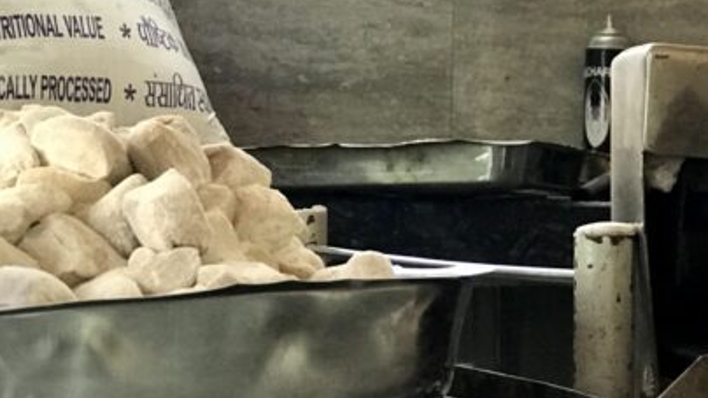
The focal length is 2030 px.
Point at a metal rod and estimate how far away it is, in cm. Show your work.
Position in the image: (474, 267)
Opposite edges: (312, 248), (572, 279)
Apparent size = sqrt((572 - 312)^2 + (279 - 248)^2) = 262 px
True size ≈ 17.7 cm
Depth = focal length * true size / apparent size = 2030 * 17.7 / 262 = 137.1 cm
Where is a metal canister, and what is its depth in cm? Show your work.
Position in the image: (600, 85)
Opposite edges: (594, 149), (607, 16)
Apparent size = sqrt((607 - 594)^2 + (149 - 16)^2) = 134 px
True size ≈ 15.7 cm
Depth = focal length * true size / apparent size = 2030 * 15.7 / 134 = 237.8 cm
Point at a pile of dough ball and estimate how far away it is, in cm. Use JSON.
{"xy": [51, 227], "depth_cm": 124.0}
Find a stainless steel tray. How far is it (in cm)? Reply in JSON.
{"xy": [123, 360], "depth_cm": 114.0}
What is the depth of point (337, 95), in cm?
245.8
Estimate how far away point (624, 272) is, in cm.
136.6
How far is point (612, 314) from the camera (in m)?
1.362
